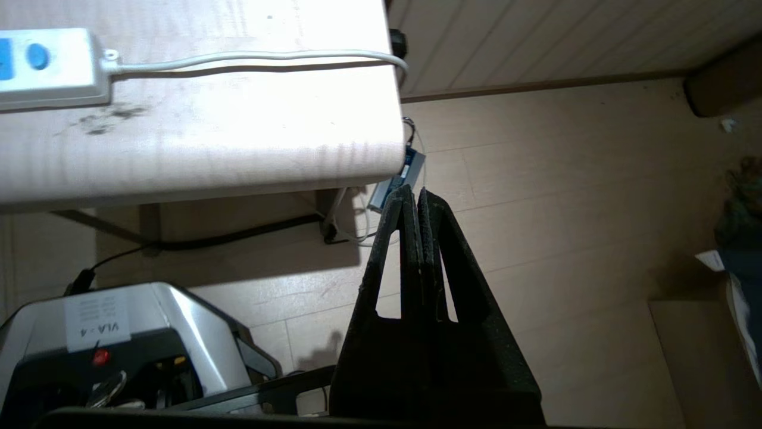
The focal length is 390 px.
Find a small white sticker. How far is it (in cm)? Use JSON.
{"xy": [96, 308], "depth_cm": 69.8}
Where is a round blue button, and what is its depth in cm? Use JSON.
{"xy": [38, 57], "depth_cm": 29.8}
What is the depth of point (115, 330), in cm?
69.9
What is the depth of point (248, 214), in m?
1.006
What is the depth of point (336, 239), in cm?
100.9
